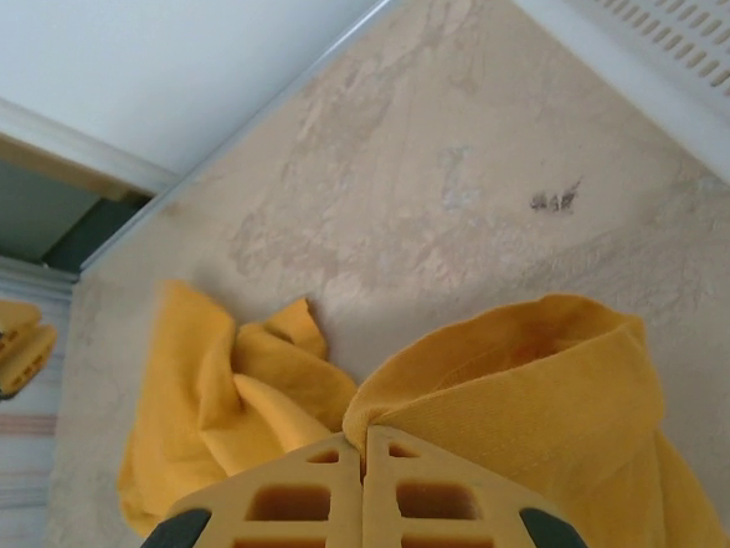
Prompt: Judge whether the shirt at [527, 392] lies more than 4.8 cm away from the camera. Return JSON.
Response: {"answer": true}

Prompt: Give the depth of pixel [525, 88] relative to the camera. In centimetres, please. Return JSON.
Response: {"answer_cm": 34.9}

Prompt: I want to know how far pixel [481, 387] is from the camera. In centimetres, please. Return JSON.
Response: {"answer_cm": 10.5}

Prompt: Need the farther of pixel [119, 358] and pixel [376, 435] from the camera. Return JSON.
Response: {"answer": "pixel [119, 358]"}

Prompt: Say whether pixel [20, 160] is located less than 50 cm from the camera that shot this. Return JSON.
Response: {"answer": false}

